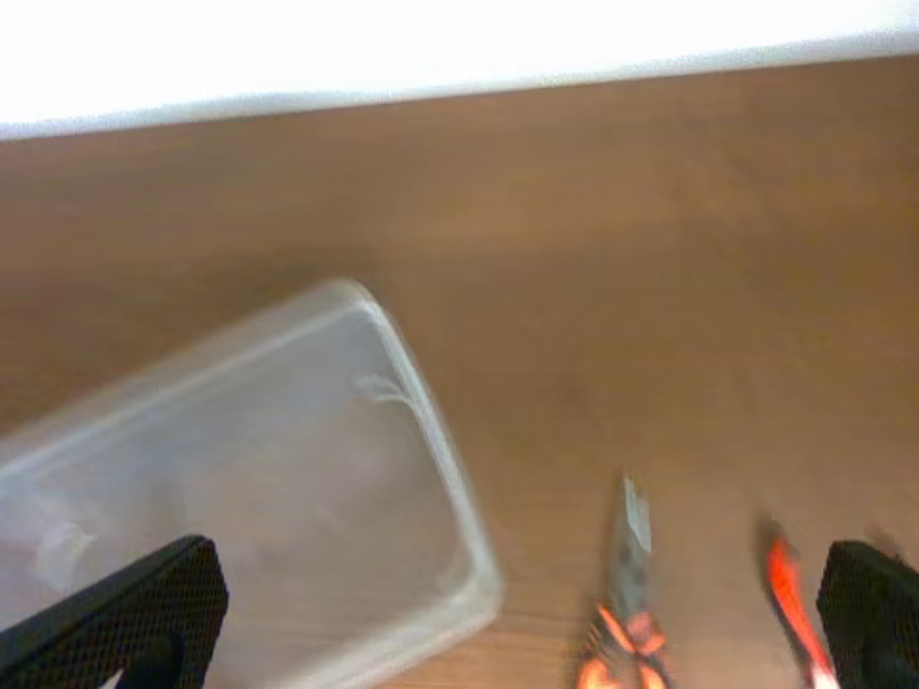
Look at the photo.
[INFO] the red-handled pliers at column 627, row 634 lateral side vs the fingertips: Right.
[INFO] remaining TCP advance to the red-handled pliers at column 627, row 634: 18.5 centimetres.
